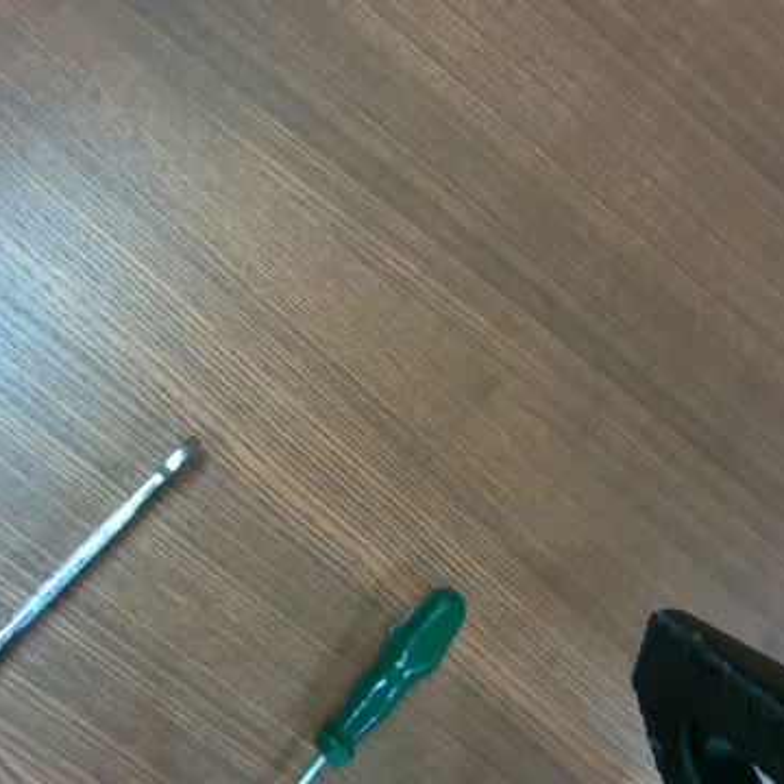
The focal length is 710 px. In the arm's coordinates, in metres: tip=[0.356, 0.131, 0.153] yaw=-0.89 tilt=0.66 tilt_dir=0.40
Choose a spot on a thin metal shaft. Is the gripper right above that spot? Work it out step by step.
Thin metal shaft: pixel (181, 458)
Going straight down, the gripper lands at: (207, 565)
Offset right in the image ~ -0.011 m
Offset up in the image ~ 0.039 m
Image right, in the arm's axes = (cos(yaw), sin(yaw)) = (cos(-0.89), sin(-0.89)) = (0.629, -0.777)
Image up, in the arm's axes = (-sin(yaw), cos(yaw)) = (0.777, 0.629)
Move = offset right * image right + offset up * image up = -0.011 * (0.629, -0.777) + 0.039 * (0.777, 0.629) = (0.023, 0.033) m
New position = tip + move = (0.356, 0.131) + (0.023, 0.033) = (0.379, 0.164) m
Length of the move = sqrt(0.023**2 + 0.033**2) = 0.040 m
Lined up (within 0.02 m)? 0.040 >= 0.02, so no
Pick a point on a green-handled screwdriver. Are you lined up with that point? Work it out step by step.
Green-handled screwdriver: pixel (423, 632)
Going straight down, the gripper lands at: (207, 565)
Offset right in the image ~ 0.078 m
Offset up in the image ~ -0.023 m
Image right, in the arm's axes = (cos(yaw), sin(yaw)) = (cos(-0.89), sin(-0.89)) = (0.629, -0.777)
Image up, in the arm's axes = (-sin(yaw), cos(yaw)) = (0.777, 0.629)
Move = offset right * image right + offset up * image up = 0.078 * (0.629, -0.777) + (-0.023) * (0.777, 0.629) = (0.031, -0.075) m
New position = tip + move = (0.356, 0.131) + (0.031, -0.075) = (0.387, 0.056) m
Length of the move = sqrt(0.031**2 + (-0.075)**2) = 0.081 m
Lined up (within 0.02 m)? 0.081 >= 0.02, so no
